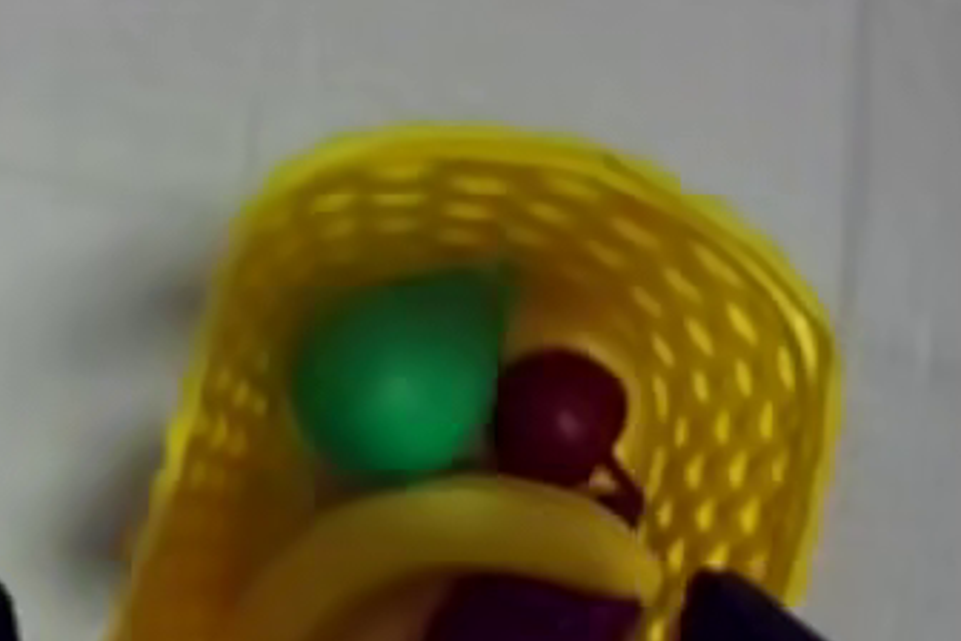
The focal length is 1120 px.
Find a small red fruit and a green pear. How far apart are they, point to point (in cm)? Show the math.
Small red fruit: pixel (559, 410), depth ≈ 34.0 cm
Green pear: pixel (390, 373), depth ≈ 32.7 cm
Offset in the image plane ≈ 5.3 cm
Depth offset = 34.0 − 32.7 = 1.3 cm
Distance = √(offset in the image plane² + depth offset²) = √(5.3² + 1.3²) = 5.5 cm
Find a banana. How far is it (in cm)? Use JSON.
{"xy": [444, 545], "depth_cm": 33.1}
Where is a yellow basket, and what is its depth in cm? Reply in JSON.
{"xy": [747, 444], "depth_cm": 33.7}
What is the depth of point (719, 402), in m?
0.352
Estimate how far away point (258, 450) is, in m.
0.349
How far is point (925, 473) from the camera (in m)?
0.404
